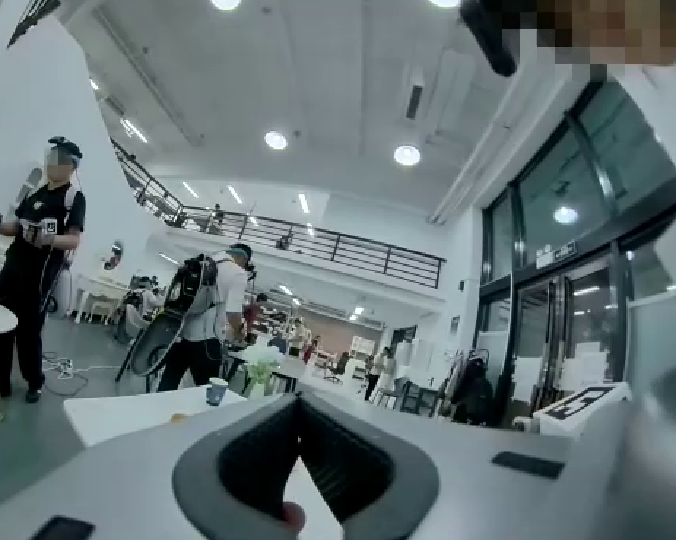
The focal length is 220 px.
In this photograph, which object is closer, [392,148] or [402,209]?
[392,148]

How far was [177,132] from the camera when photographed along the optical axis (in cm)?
408.5

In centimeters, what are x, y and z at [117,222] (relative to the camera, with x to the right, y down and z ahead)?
(-364.0, -91.0, 255.0)

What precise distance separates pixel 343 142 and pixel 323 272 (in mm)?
2826

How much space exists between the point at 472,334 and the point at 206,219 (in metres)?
6.66

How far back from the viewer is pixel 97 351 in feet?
5.06

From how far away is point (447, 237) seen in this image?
16.779ft

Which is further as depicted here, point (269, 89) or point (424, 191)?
point (424, 191)

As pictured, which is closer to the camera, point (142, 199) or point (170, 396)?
point (170, 396)

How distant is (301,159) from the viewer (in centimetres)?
491.1

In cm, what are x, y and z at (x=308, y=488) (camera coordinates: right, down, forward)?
(-4.6, 53.0, 38.6)

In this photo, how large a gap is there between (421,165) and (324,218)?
243.5cm

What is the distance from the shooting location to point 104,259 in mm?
2362

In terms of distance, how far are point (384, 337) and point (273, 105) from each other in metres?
5.83

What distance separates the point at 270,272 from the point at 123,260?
3.20 meters

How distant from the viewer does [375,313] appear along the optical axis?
5.56 meters

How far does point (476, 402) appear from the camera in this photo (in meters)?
2.27

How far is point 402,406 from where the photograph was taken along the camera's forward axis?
377.4cm

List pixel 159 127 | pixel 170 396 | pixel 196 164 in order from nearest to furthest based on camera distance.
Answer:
pixel 170 396 < pixel 159 127 < pixel 196 164

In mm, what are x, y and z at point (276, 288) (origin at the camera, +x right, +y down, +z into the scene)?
(-1620, 477, 5635)

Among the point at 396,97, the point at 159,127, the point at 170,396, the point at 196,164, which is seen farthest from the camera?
the point at 196,164

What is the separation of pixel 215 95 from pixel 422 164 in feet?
14.90

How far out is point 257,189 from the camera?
5.58 m
